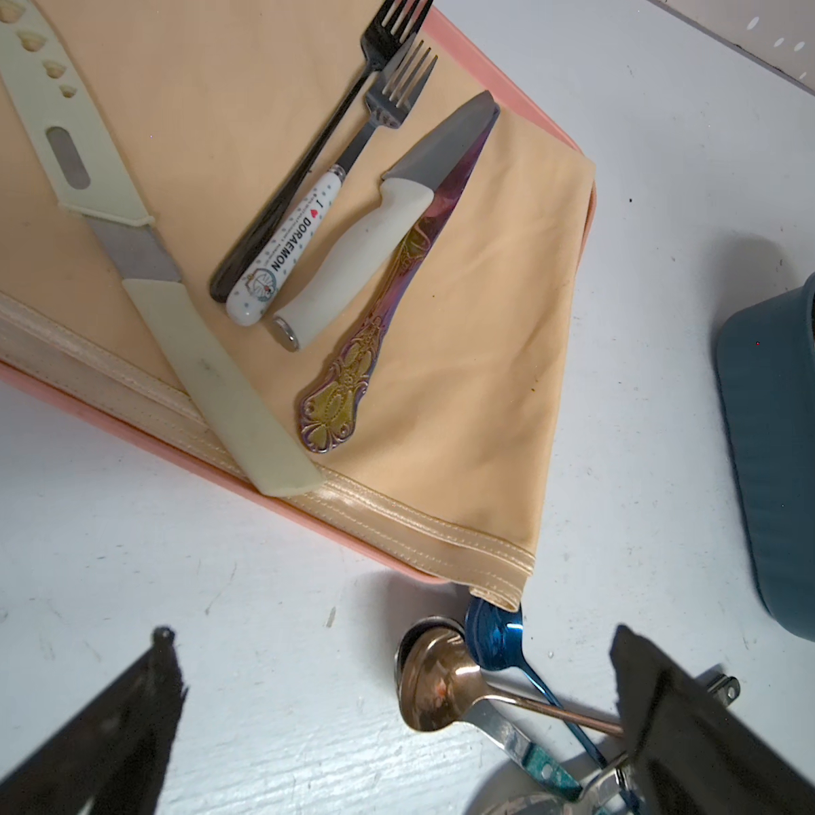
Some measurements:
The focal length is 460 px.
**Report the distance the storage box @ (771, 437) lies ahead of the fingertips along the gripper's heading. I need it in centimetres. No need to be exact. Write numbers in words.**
Nineteen centimetres

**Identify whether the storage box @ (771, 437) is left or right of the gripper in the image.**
Right

